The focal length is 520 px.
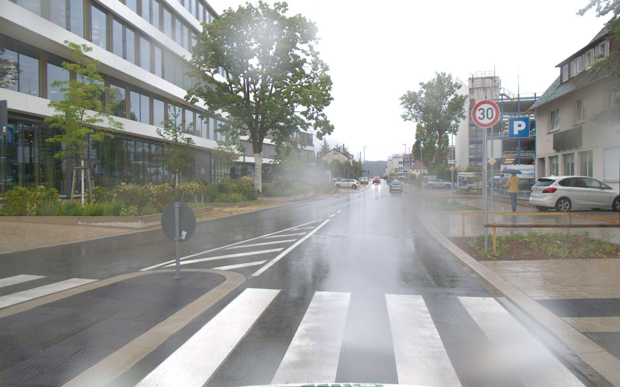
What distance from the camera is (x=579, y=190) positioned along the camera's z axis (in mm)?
22667

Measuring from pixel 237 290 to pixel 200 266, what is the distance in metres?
2.08

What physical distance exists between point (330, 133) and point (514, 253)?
30931 millimetres

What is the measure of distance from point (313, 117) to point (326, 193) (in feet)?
34.0

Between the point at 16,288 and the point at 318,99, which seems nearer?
the point at 16,288

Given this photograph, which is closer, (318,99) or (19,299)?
(19,299)

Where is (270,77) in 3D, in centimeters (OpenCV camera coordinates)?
(-325, -789, 3803)

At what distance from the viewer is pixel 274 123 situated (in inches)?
1599

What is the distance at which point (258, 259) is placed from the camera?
980 centimetres

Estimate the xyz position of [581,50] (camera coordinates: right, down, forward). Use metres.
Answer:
(5.53, -2.77, 10.83)

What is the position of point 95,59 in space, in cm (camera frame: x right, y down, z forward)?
(-868, -494, 2058)

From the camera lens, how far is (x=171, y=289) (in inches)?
270

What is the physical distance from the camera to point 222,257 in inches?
382

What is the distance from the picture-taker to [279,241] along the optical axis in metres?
12.6

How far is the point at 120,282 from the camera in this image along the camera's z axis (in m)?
7.33

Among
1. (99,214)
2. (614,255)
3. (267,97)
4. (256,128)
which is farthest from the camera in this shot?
(256,128)

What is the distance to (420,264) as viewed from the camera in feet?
38.4

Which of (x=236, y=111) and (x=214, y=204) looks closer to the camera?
(x=214, y=204)

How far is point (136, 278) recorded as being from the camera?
293 inches

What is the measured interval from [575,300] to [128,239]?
13.0 meters

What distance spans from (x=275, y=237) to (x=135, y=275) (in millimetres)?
5993

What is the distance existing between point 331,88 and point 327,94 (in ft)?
1.99

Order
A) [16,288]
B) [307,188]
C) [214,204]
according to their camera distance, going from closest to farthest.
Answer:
[16,288]
[214,204]
[307,188]
